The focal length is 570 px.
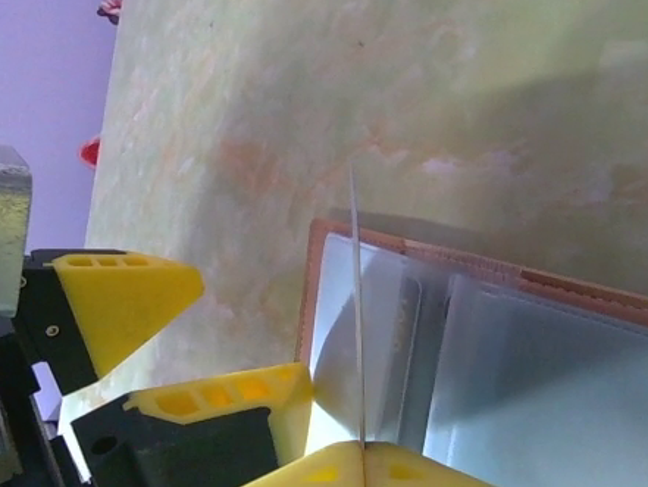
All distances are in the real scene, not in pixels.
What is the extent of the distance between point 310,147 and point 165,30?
0.28m

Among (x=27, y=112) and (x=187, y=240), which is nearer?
(x=187, y=240)

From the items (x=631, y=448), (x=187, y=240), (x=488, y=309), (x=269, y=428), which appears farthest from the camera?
(x=187, y=240)

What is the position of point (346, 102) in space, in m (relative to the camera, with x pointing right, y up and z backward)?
(0.009, 0.054, -0.219)

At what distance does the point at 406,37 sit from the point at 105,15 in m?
0.61

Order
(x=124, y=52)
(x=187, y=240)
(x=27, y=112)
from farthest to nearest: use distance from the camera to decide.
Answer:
(x=27, y=112) → (x=124, y=52) → (x=187, y=240)

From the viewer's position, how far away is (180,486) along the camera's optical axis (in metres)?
0.15

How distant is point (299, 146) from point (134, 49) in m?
0.36

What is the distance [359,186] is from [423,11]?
62 millimetres

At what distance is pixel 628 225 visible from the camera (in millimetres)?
117

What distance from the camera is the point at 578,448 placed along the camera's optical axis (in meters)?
0.11

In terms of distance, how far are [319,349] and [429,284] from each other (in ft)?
0.19

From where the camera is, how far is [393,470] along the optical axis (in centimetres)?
8.0

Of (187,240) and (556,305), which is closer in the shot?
(556,305)

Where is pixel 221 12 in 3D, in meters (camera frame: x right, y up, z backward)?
(-0.062, 0.140, -0.351)

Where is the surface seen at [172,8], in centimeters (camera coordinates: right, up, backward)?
(-11.6, 18.2, -44.7)

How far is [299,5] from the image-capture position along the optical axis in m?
0.26

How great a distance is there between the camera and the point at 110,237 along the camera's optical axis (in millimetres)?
519

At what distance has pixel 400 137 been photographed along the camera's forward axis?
0.614 feet

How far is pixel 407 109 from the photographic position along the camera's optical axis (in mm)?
186

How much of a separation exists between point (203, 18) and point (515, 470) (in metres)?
0.34

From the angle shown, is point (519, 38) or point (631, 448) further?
point (519, 38)

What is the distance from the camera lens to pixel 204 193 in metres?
0.33
